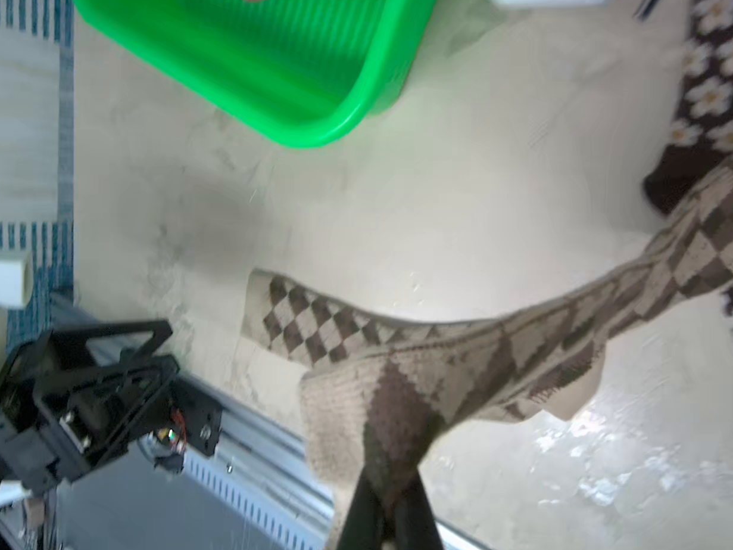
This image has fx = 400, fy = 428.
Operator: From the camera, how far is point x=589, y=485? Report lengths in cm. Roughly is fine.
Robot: It's about 29 cm away.
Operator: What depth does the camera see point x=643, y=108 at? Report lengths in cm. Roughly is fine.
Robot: I'd say 25 cm.
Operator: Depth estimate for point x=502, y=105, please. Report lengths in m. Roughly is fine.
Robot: Estimated at 0.29 m.
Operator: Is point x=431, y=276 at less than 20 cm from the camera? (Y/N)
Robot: N
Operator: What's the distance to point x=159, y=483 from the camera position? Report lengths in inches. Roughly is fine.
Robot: Roughly 23 in from the viewpoint.
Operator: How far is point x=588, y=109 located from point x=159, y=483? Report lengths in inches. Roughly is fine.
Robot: Around 26 in, point to point.
